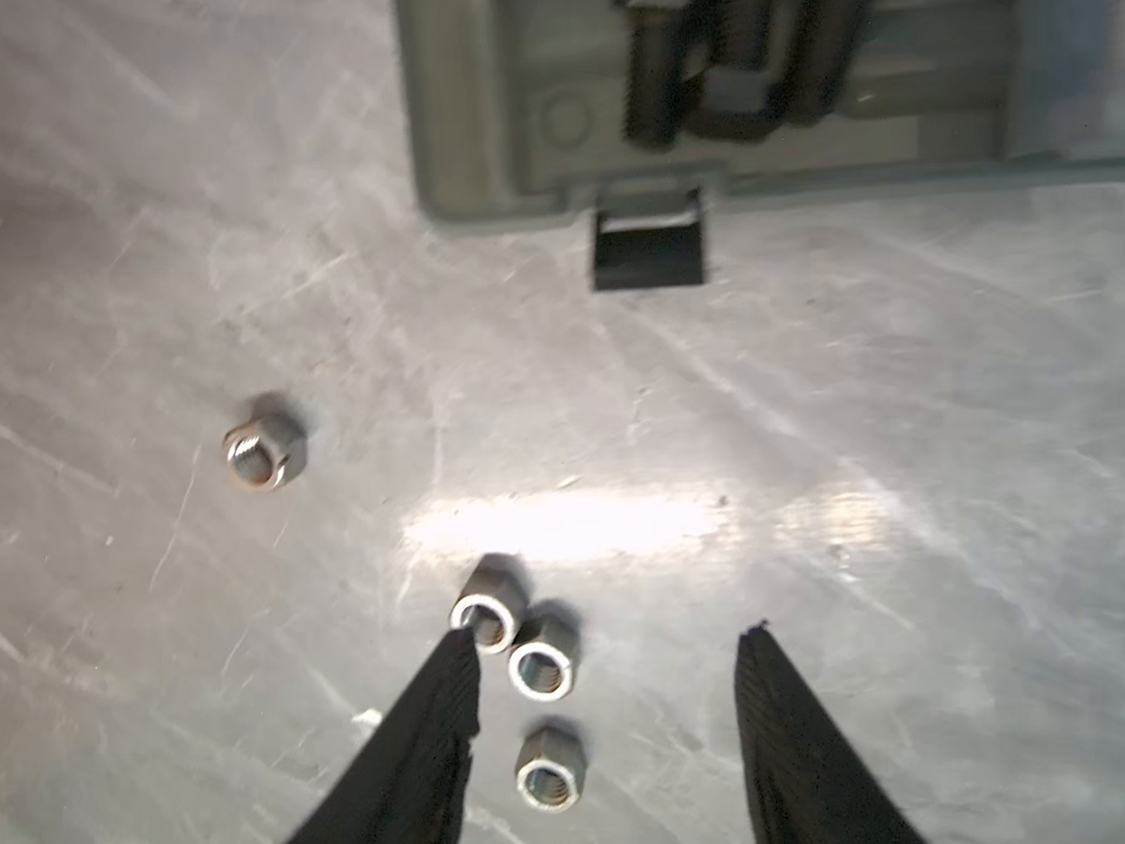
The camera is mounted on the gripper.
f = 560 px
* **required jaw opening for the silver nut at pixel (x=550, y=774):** 26 millimetres.
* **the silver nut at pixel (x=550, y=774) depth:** 214 millimetres.
